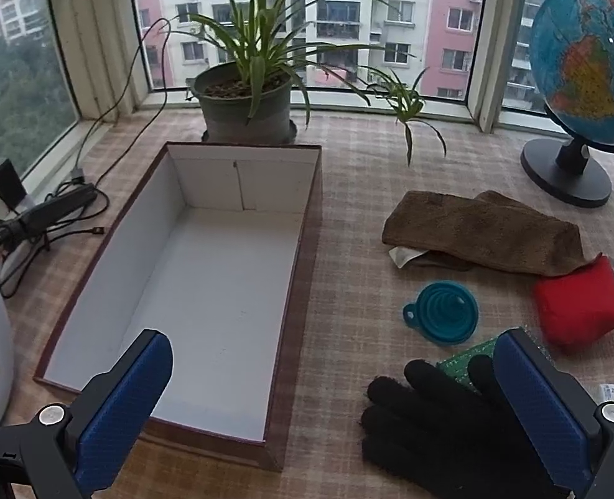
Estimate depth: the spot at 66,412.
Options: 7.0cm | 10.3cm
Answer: 7.0cm
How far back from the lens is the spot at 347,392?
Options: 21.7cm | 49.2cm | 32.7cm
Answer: 32.7cm
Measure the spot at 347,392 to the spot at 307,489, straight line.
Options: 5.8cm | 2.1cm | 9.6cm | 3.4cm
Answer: 9.6cm
